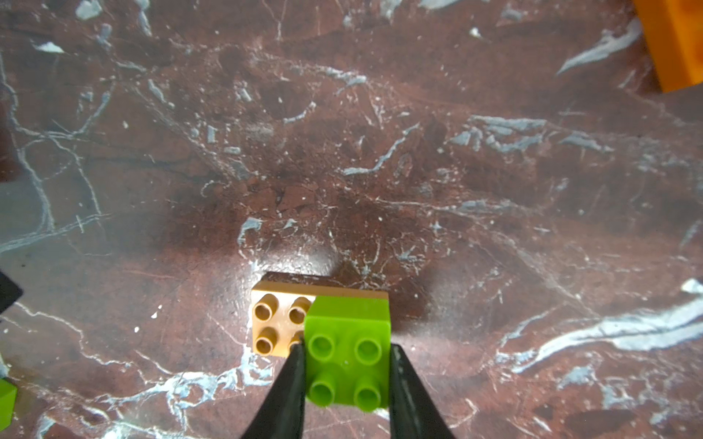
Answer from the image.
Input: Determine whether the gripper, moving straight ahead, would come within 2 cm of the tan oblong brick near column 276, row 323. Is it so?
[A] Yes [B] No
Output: [B]
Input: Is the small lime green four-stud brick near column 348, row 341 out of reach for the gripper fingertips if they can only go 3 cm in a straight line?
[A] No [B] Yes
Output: [A]
